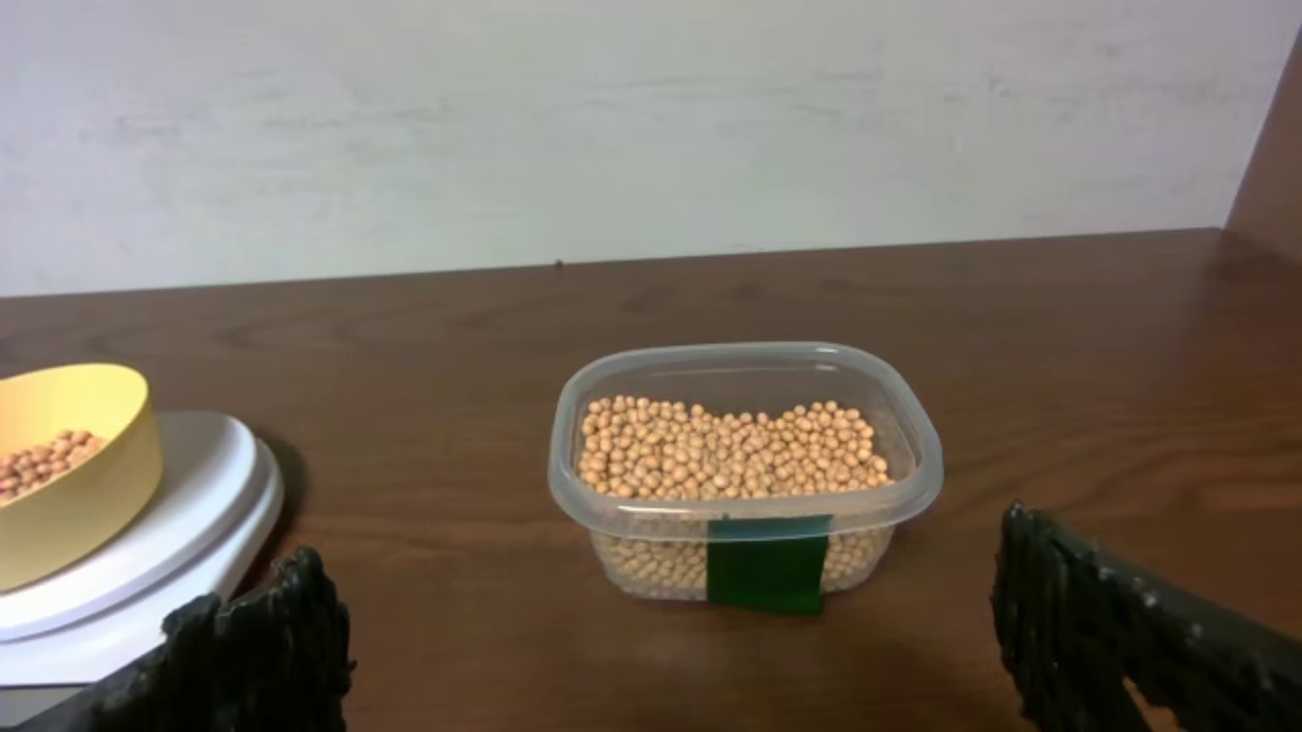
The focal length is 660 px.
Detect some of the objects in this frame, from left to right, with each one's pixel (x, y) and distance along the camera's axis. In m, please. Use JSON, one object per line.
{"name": "yellow bowl", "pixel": [45, 529], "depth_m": 0.257}
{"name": "white kitchen scale", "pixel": [220, 493], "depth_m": 0.314}
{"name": "clear plastic container", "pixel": [658, 550], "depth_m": 0.261}

